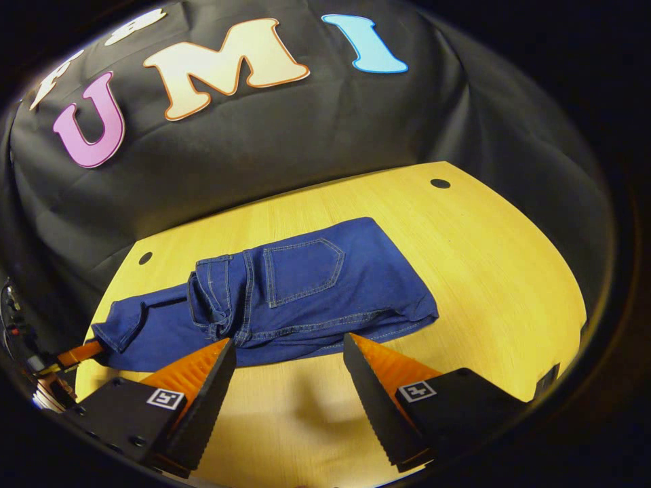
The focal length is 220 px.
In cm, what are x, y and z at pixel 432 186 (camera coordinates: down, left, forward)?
(-17.6, -29.8, 52.1)

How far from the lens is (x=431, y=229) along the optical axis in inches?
15.56

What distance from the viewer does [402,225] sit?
42.1cm

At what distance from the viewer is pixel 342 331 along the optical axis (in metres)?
0.244

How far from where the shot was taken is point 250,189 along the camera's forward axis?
567mm

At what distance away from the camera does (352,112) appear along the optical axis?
1.547 ft

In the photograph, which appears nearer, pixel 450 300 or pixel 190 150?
pixel 450 300

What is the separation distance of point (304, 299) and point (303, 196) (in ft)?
1.219

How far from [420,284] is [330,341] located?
14.3cm

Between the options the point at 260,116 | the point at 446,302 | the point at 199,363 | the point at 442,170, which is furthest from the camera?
the point at 442,170

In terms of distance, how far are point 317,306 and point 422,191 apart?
0.428 meters

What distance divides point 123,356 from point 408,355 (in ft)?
1.542

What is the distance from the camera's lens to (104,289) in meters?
0.429

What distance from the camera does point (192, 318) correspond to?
0.840 feet

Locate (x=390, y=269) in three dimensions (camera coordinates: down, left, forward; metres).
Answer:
(0.041, -0.097, 0.305)

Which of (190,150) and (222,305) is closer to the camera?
(222,305)

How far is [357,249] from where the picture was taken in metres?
0.345

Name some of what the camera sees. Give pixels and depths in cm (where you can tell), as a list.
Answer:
- back pocket (304, 272): 32.6 cm
- yellow wooden table (482, 272)
